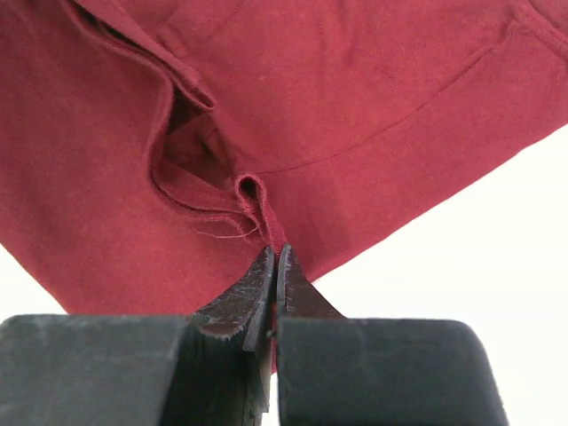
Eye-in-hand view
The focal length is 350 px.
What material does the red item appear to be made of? Woven or knitted fabric.
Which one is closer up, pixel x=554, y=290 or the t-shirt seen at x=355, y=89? t-shirt seen at x=355, y=89
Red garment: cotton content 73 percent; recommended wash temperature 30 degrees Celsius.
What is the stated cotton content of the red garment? 73 percent.
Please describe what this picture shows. The picture shows the dark jaws of a gripper at the edge of a piece of folded dark red fabric, which lies on a plain white surface.
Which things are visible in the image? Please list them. A red cloth garment, a black gripper and a white surface.
